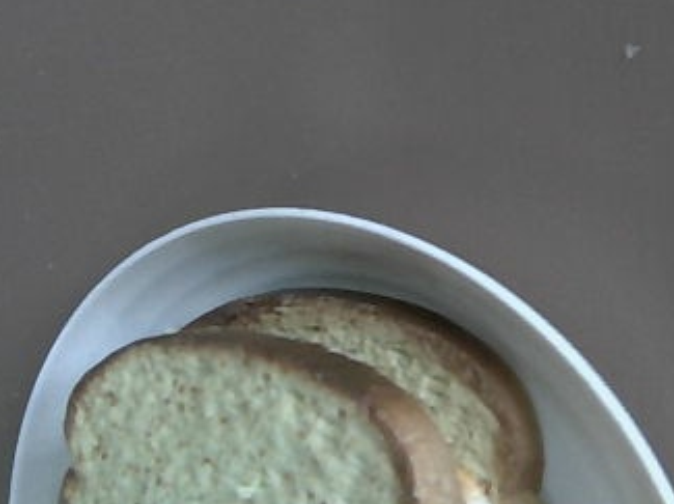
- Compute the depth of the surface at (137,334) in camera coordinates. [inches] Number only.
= 11.0
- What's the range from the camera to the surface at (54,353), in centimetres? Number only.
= 28.3
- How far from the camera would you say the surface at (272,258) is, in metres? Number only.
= 0.251
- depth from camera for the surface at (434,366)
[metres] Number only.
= 0.218
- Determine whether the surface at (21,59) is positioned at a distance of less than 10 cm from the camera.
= No
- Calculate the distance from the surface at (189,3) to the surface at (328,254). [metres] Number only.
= 0.090
